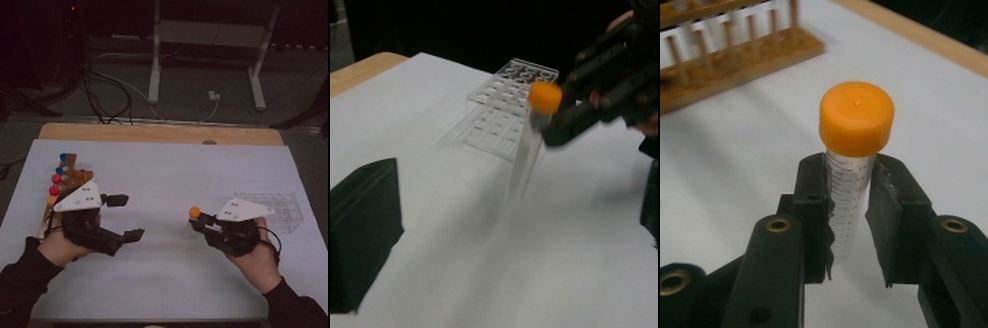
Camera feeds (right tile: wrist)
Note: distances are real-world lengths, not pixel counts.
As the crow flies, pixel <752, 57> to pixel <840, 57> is 4.8 inches.
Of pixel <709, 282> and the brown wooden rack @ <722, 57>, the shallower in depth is pixel <709, 282>.
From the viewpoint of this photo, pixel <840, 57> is 16.3 inches away.
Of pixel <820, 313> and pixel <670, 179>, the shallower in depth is pixel <820, 313>.
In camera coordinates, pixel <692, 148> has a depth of 11.7 inches.
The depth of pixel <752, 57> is 14.7 inches.
